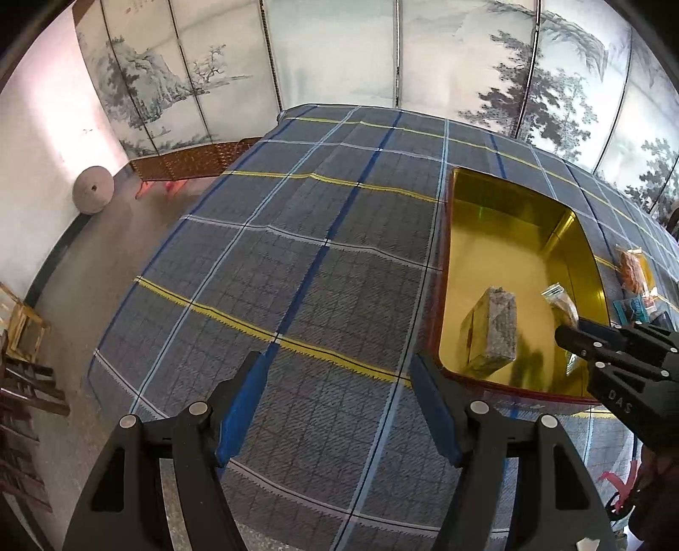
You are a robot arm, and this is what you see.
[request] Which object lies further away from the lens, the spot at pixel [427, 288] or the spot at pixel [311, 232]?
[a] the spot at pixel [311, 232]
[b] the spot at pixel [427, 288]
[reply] a
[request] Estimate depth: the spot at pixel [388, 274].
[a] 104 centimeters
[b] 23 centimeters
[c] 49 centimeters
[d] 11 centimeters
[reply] b
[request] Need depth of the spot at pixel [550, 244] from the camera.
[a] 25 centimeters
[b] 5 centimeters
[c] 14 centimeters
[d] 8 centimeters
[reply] a
